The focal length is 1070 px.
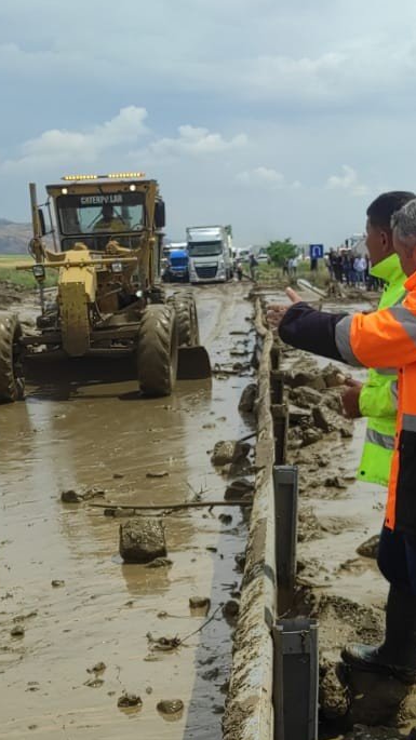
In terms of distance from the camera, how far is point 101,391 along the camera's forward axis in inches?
534

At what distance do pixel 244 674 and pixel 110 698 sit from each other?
5.08 feet

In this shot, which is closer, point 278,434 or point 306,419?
point 278,434

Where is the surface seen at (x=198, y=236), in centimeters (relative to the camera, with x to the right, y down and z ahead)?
(-37, -551, 4500)

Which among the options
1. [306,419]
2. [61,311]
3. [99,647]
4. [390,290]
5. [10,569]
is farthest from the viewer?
[61,311]

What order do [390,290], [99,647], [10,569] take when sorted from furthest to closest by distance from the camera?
1. [10,569]
2. [99,647]
3. [390,290]

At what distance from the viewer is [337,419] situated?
37.5ft

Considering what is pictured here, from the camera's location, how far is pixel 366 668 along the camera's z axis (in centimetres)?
431

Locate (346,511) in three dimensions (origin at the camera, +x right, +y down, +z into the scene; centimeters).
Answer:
(100, 103, 764)

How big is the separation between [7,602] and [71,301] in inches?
291

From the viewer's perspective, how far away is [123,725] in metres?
4.20

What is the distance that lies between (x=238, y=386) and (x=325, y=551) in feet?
25.5

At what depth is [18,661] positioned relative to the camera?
4.95 meters

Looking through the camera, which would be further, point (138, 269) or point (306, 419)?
point (138, 269)

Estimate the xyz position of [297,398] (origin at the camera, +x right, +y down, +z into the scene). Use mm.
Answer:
(1006, 321, 11913)

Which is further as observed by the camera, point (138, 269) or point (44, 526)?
point (138, 269)

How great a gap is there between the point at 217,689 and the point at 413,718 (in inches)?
33.2

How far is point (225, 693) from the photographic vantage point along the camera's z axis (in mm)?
4453

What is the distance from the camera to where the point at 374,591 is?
573cm

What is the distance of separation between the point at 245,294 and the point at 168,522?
29561 millimetres

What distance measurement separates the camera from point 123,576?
6.14m

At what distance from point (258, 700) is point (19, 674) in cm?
223

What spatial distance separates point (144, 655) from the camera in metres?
4.91
